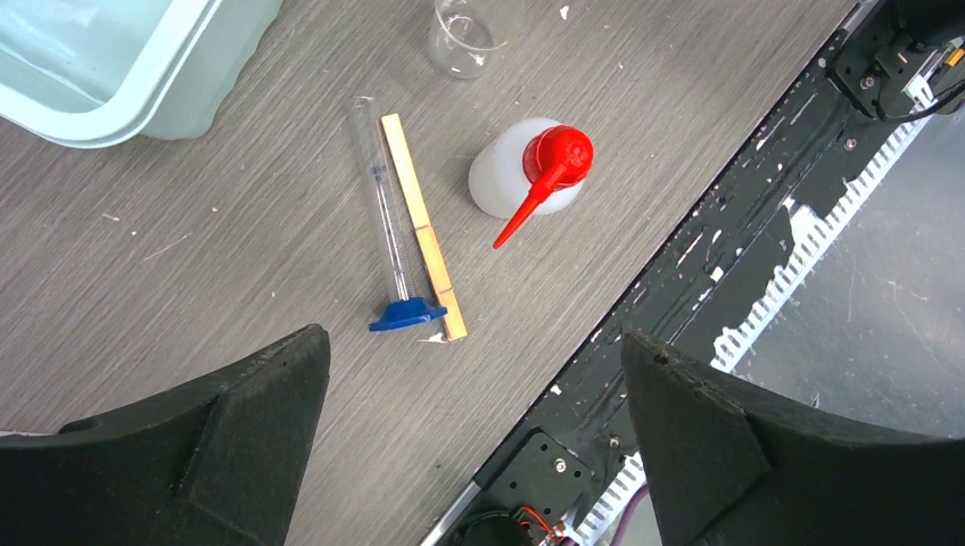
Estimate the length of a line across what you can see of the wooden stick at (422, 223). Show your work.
True size ≈ 17.4 cm
Edge pixels: (389, 115), (458, 337)
Size in pixels = √((458 - 389)² + (337 - 115)²) = 232 px
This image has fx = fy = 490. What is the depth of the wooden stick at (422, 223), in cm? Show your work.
Distance = focal length × true size / size in pixels = 490 × 17.4 / 232 = 36.8 cm
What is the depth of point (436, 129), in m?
0.378
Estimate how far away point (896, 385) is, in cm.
48.6
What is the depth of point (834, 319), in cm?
46.5
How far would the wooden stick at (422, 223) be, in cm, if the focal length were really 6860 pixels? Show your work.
Distance = focal length × true size / size in pixels = 6860 × 17.4 / 232 = 514.5 cm
